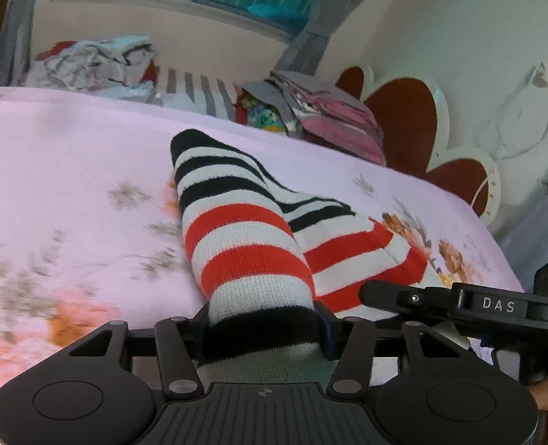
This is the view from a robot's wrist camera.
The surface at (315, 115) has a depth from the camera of 97.2 cm.
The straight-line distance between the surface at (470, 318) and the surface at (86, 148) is 39.9 cm.
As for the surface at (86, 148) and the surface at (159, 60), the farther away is the surface at (159, 60).
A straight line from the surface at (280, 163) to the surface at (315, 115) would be 63.2 cm long.
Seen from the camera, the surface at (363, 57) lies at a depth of 167.3 cm.
